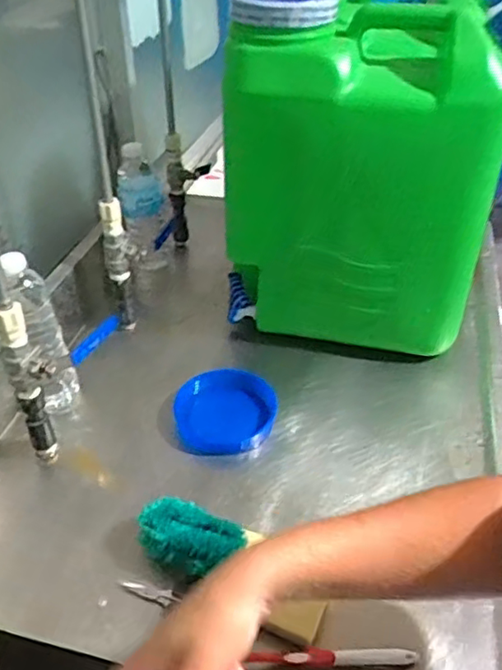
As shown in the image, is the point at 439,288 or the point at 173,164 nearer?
the point at 439,288

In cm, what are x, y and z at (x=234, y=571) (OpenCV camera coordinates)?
(-1.1, 15.5, 41.3)

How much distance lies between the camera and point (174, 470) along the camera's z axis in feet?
2.32

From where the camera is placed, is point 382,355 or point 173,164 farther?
point 173,164

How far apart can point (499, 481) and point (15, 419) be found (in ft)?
1.78

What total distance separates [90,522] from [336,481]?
0.906 feet

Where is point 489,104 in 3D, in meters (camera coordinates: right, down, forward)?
(0.250, -0.242, 0.661)

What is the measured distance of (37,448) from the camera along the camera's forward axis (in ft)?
2.32

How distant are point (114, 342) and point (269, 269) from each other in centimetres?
24.7

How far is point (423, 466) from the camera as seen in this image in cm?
71.8

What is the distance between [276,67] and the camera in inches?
25.21

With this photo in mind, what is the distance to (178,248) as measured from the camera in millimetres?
1073

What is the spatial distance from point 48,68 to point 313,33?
3.013ft

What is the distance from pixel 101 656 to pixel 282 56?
1.961 feet

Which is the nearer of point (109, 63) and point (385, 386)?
point (385, 386)

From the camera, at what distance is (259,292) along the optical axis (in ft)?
2.74

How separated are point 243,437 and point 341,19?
48.0 cm

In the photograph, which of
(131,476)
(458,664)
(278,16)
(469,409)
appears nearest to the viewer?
(458,664)

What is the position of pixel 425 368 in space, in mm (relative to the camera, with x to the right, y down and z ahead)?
(234, 45, 850)

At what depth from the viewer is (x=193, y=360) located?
88.9cm

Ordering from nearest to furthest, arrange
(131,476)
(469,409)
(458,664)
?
1. (458,664)
2. (131,476)
3. (469,409)

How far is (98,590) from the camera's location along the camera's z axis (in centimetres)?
59.7

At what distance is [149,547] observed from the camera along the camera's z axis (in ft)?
1.95
